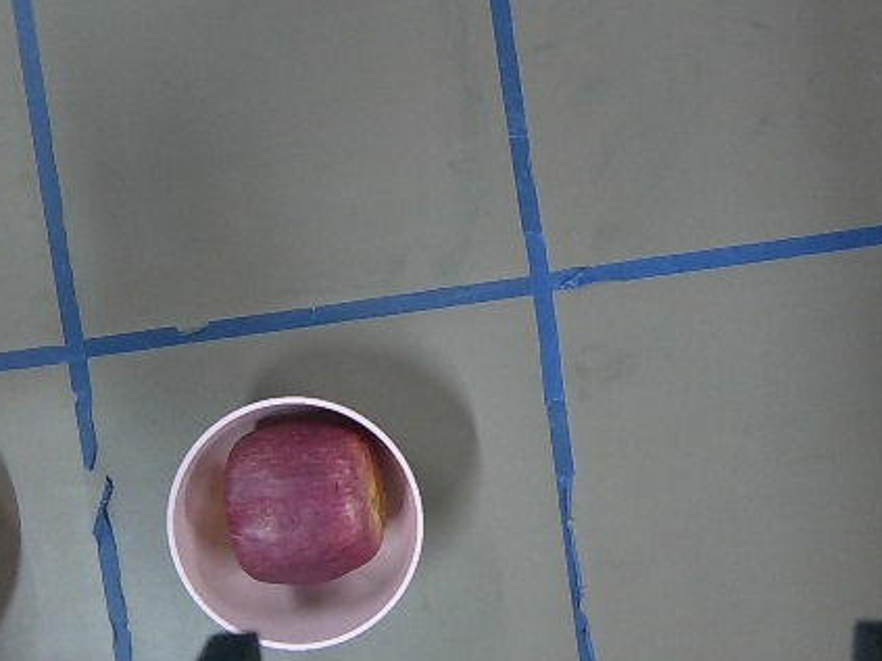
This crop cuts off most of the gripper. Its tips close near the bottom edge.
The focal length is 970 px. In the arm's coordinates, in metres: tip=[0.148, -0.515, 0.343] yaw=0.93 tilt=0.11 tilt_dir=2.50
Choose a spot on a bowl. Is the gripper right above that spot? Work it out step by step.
Bowl: at (315, 616)
Where the gripper would land: (509, 416)
Gap right in the image ≈ -0.100 m
Gap up in the image ≈ -0.096 m
Image right, in the arm's axes = (cos(yaw), sin(yaw)) = (cos(0.93), sin(0.93)) = (0.598, 0.802)
Image up, in the arm's axes = (-sin(yaw), cos(yaw)) = (-0.802, 0.598)
Move = gap right × image right + gap up × image up = -0.100 × (0.598, 0.802) + (-0.096) × (-0.802, 0.598) = (0.017, -0.138) m
New position = tip + move = (0.148, -0.515) + (0.017, -0.138) = (0.165, -0.653) m
Distance to move = √(0.017² + (-0.138)²) = 0.139 m
Lined up (within 0.02 m)? 0.139 ≥ 0.02, so no
